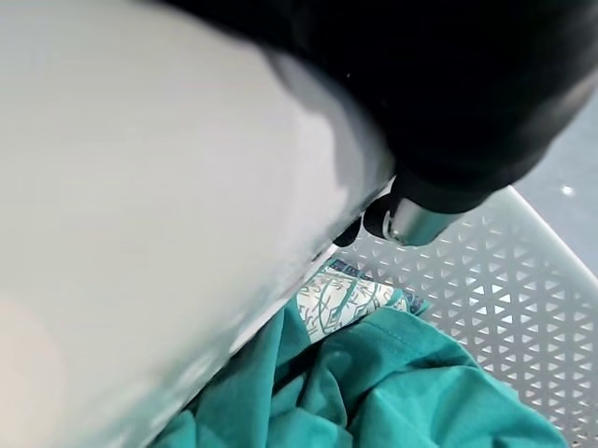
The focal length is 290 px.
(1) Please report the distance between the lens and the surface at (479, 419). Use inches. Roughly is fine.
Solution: 5 inches
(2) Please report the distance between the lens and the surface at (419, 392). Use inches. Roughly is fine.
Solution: 5 inches
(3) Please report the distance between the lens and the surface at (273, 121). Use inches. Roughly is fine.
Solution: 2 inches
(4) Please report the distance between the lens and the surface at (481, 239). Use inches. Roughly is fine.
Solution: 8 inches
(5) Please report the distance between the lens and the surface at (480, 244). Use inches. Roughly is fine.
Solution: 8 inches
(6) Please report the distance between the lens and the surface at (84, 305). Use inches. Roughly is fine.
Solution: 2 inches
